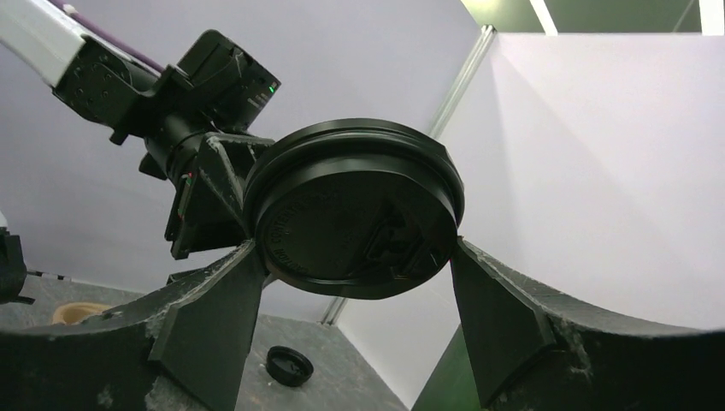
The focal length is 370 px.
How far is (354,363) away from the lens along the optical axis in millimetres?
867

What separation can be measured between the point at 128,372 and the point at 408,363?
0.884 m

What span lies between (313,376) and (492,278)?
70.6 centimetres

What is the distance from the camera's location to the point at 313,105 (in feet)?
2.708

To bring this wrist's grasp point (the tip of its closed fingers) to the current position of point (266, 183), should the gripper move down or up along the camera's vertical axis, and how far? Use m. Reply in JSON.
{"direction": "up", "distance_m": 0.025}

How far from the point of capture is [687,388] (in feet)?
0.149

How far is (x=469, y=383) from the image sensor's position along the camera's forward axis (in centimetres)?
40.4

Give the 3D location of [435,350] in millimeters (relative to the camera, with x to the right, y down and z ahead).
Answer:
(168, 323, 827)

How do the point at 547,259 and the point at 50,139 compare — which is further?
the point at 547,259

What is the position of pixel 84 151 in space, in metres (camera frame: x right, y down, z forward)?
(-0.470, -0.093, 0.623)

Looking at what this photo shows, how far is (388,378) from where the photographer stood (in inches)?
34.70

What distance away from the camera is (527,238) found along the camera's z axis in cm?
77.3

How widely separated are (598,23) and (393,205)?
286.1cm

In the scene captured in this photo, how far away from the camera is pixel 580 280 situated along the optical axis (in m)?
0.680

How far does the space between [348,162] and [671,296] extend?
2.298 ft

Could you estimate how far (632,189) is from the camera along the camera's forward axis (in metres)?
0.672

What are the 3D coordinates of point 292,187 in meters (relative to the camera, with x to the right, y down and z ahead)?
(-0.023, -0.006, 0.125)

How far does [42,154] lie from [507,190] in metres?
0.889

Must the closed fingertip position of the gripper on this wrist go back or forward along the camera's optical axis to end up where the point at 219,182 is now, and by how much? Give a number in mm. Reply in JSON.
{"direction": "forward", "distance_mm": 50}

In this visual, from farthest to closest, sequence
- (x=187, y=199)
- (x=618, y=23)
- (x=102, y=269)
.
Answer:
(x=618, y=23) → (x=102, y=269) → (x=187, y=199)

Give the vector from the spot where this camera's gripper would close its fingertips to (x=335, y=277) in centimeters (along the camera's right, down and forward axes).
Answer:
(-0.9, 1.4, 0.9)

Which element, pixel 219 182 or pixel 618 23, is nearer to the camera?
pixel 219 182

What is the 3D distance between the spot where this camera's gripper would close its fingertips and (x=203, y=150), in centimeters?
11.7

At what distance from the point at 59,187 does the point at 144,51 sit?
27.3 cm

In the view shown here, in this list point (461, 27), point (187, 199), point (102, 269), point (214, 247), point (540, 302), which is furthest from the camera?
point (461, 27)

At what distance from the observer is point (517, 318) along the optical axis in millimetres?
85
